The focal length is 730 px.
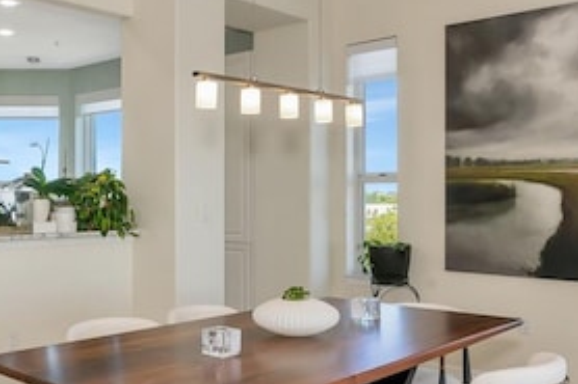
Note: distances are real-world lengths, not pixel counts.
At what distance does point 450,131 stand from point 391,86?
0.67 metres

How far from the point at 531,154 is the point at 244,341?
9.32 ft

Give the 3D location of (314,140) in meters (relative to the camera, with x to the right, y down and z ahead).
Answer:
(0.18, -0.39, 5.64)

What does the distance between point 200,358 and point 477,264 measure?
308cm

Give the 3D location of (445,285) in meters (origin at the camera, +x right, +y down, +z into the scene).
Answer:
(1.07, 0.65, 5.16)

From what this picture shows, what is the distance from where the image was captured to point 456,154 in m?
5.10

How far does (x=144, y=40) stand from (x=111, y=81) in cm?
365

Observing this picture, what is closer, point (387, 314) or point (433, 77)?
point (387, 314)

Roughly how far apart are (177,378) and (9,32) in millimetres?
5441

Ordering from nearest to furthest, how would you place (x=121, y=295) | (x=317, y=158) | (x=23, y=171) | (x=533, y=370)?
(x=533, y=370) < (x=121, y=295) < (x=317, y=158) < (x=23, y=171)

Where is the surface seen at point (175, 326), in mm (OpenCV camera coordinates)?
(-460, 546, 2877)

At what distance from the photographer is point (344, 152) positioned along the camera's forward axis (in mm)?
5740

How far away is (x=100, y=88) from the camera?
8258mm

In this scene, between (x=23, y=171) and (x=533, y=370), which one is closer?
(x=533, y=370)

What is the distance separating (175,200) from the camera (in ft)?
14.8

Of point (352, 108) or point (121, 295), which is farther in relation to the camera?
point (121, 295)

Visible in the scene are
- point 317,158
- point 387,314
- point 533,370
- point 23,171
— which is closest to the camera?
point 533,370

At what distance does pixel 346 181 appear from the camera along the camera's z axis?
18.8ft

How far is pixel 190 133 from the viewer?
4.60 metres

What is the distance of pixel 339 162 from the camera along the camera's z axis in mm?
5740

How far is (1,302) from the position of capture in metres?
3.98

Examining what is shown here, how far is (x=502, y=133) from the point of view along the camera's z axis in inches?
193

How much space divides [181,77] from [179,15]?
38 cm
